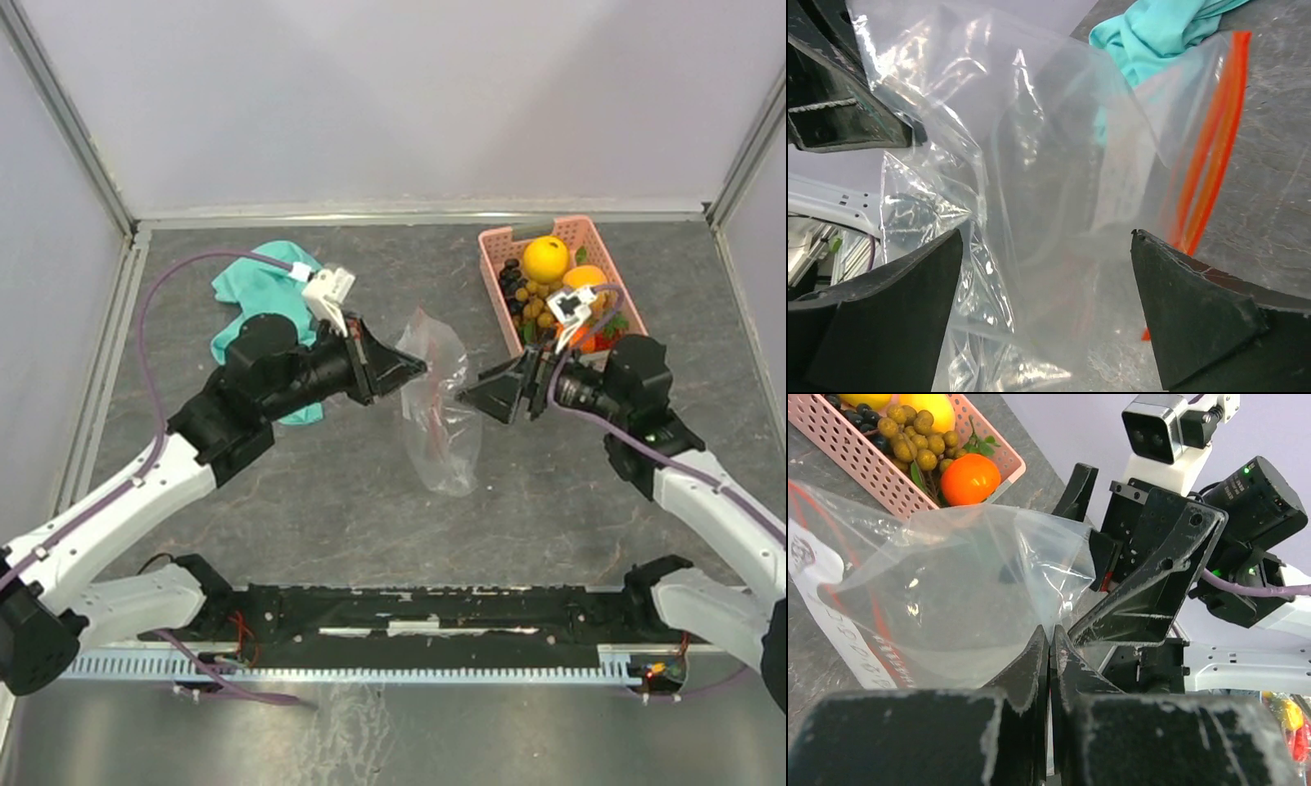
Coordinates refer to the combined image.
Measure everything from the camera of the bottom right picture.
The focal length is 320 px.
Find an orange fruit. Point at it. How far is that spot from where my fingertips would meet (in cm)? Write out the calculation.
Where the fingertips would meet: pixel (1049, 631), depth ≈ 14.9 cm
Orange fruit: pixel (970, 478), depth ≈ 40.1 cm
Forward = object depth − fingertip depth = 40.1 − 14.9 = 25.2 cm
Right of the fingertips ≈ -10.4 cm
Down from the fingertips ≈ -15.9 cm
Distance = √(forward² + right² + down²) = √(25.2² + (-10.4)² + (-15.9)²) = 31.6 cm
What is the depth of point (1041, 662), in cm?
9.8
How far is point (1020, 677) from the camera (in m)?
0.086
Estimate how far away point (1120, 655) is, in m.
0.611
